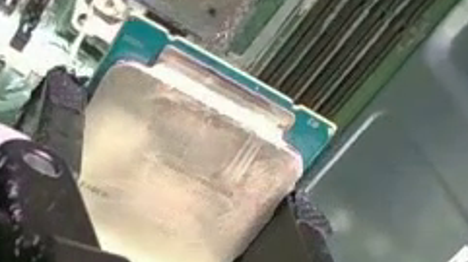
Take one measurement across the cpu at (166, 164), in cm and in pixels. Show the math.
Real size ≈ 4.1 cm
Edge pixels: (84, 116), (265, 222)
Size in pixels = √((265 - 84)² + (222 - 116)²) = 210 px
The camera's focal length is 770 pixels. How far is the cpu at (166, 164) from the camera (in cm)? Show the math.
Depth = focal length × real size / size in pixels = 770 × 4.1 / 210 = 15.0 cm
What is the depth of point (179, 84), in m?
0.14
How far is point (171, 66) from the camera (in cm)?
13.6
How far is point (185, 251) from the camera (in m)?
0.15
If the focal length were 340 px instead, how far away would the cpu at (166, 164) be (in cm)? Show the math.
Depth = focal length × real size / size in pixels = 340 × 4.1 / 210 = 6.6 cm
